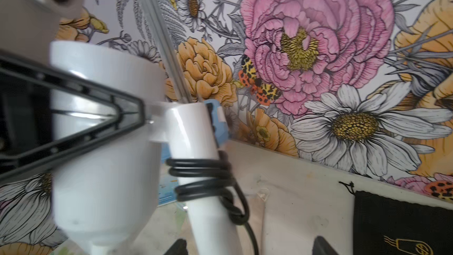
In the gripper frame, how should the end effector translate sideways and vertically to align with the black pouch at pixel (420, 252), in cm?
Go 31.7 centimetres right and 22.3 centimetres down.

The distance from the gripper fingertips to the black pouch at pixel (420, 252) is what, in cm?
41.6 centimetres, roughly.

